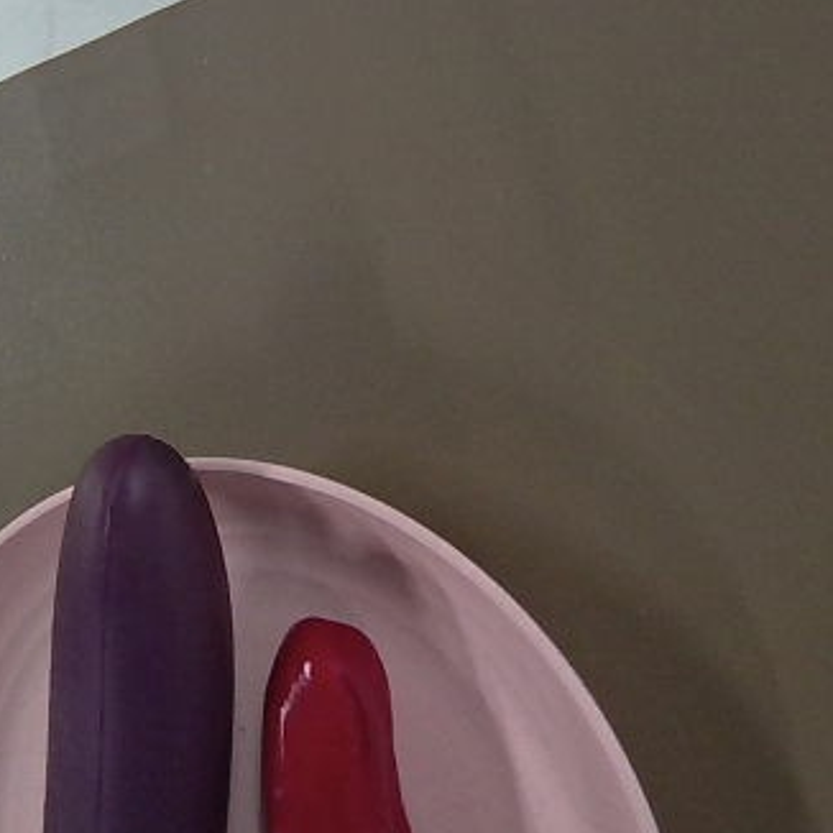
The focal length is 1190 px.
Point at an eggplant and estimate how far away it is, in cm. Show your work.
Position in the image: (141, 698)
Endpoints: (48, 683), (230, 694)
Span in the image = √((230 - 48)² + (694 - 683)²) = 182 px
Actual span ≈ 3.9 cm
Distance = focal length × actual span / span in the image = 1190 × 3.9 / 182 = 25.5 cm
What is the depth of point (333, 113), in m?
0.29
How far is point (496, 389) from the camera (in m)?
0.27
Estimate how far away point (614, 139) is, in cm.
25.9
